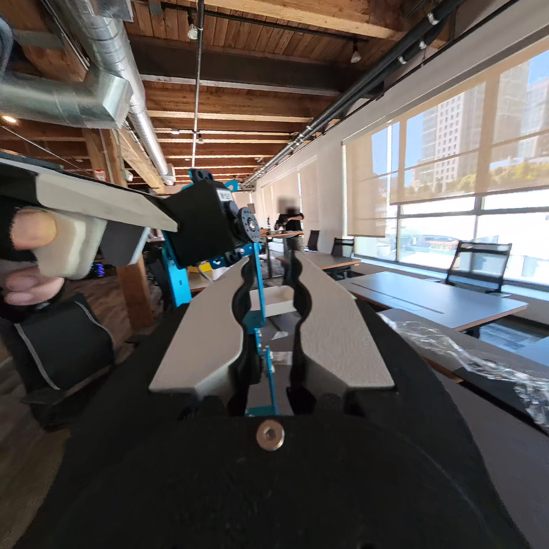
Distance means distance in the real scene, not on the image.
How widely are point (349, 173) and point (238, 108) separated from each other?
251.7 centimetres

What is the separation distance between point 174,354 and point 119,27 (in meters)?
2.741

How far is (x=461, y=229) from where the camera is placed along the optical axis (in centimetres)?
324.8

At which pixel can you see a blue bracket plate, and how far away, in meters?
(261, 298), 0.162 meters

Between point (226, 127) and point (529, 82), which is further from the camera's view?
point (226, 127)

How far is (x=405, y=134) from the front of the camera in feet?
12.142

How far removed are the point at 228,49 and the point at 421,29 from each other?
213.7 cm

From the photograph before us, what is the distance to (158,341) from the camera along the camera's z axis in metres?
0.077

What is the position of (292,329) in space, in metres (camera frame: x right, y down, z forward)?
(0.113, 0.335, 1.410)

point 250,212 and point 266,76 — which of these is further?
point 266,76

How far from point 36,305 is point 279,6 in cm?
300.6

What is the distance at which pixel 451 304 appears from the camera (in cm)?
161.7

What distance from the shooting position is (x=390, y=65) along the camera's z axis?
2.779 m

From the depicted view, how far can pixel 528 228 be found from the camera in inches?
102.28

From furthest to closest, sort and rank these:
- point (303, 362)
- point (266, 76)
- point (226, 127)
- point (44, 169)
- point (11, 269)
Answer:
point (226, 127), point (266, 76), point (11, 269), point (44, 169), point (303, 362)

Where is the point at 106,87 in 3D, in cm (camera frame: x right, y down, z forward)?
(-150.3, -167.2, 206.4)

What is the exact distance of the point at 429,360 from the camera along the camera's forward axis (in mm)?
467

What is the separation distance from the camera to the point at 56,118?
206.5 cm
